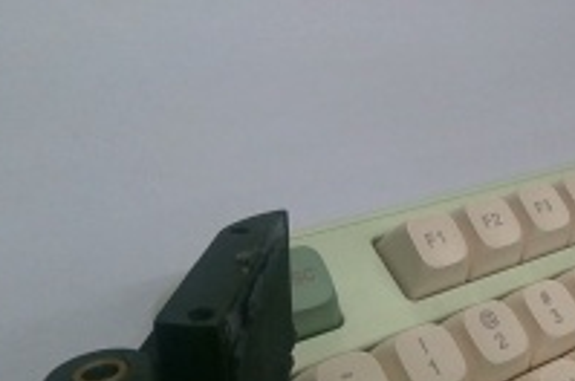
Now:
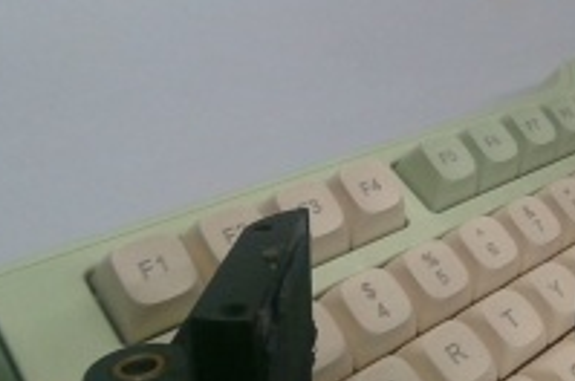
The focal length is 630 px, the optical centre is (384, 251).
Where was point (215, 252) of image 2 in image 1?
[479, 233]
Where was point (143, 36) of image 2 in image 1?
[351, 55]
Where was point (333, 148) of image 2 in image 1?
[516, 164]
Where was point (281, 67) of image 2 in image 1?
[466, 90]
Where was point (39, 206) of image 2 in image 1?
[290, 188]
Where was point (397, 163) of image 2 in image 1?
out of view
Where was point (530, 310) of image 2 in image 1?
out of view
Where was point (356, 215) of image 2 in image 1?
out of view
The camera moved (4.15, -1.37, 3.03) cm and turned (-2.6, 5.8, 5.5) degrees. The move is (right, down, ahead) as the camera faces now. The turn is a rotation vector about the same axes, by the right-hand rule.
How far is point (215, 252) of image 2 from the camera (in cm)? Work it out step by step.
Match in image 1: (479, 233)
Lens distortion: small
Without the rotation = (479, 233) rotated by (2.6, -5.8, -5.5) degrees = (411, 199)
Parallax in x = 411 - 215 = 196 px
Pixels from centre = 411 - 384 = 27 px
Depth = (focal length × move right - pixels from centre × move ahead) / parallax = (630 × 4.15 - 27 × 3.03) / 196 = (2614.5 - 81.81) / 196 = 2532.69 / 196 = 12.9 cm
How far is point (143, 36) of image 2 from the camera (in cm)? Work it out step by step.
Match in image 1: (351, 55)
Lens distortion: small
Without the rotation = (351, 55) rotated by (2.6, -5.8, -5.5) degrees = (265, 28)
Parallax in x = 265 - 143 = 122 px
Pixels from centre = 265 - 384 = -119 px
Depth = (focal length × move right - pixels from centre × move ahead) / parallax = (630 × 4.15 - (-119) × 3.03) / 122 = (2614.5 - (-360.57)) / 122 = 2975.07 / 122 = 24.4 cm
